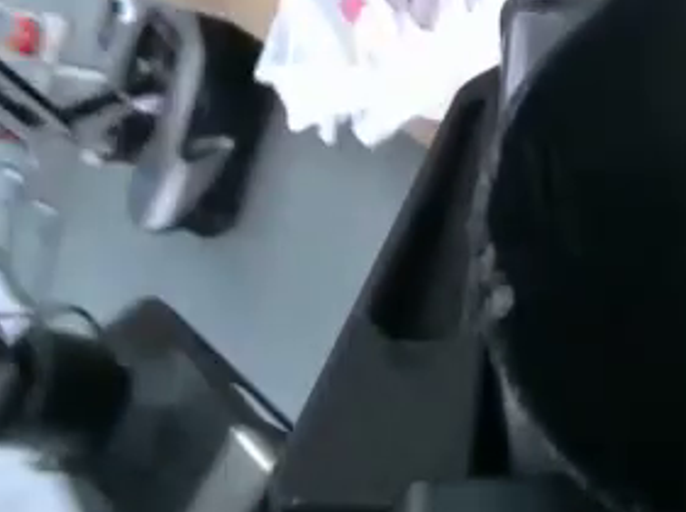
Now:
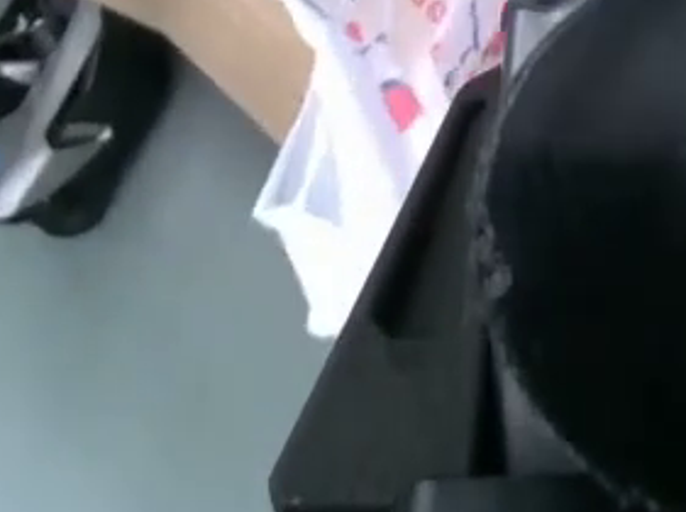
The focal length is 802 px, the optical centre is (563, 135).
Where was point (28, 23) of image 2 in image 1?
[147, 64]
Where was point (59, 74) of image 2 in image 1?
[179, 98]
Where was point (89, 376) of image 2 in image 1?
[253, 346]
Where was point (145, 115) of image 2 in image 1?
[253, 123]
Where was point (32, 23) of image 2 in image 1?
[151, 63]
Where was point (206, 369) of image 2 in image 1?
[342, 321]
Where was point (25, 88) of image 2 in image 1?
[157, 118]
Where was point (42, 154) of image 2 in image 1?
[181, 168]
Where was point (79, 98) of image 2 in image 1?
[199, 115]
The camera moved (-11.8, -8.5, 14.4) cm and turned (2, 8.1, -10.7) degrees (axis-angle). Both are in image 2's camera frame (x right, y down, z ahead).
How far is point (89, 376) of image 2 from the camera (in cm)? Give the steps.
Match in image 1: (253, 346)
Lens distortion: small
Corrected for the turn = (253, 346) rotated by (-2, -8.1, 10.7) degrees = (71, 315)
Parallax in y = 315 - 376 = -61 px
Pixels from centre = 315 - 135 = 180 px
Depth = (focal length · move down - pixels from centre · move ahead) / parallax = (802 · (-8.5) - 180 · 14.4) / (-61) = (-6817 - 2592) / (-61) = -9409 / (-61) = 154.2 cm
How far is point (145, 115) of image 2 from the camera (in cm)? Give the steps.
Match in image 1: (253, 123)
Lens distortion: small
Corrected for the turn = (253, 123) rotated by (-2, -8.1, 10.7) degrees = (121, 79)
Parallax in y = 79 - 115 = -36 px
Pixels from centre = 79 - 135 = -56 px
Depth = (focal length · move down - pixels from centre · move ahead) / parallax = (802 · (-8.5) - (-56) · 14.4) / (-36) = (-6817 - (-806.4)) / (-36) = -6010.6 / (-36) = 167.0 cm
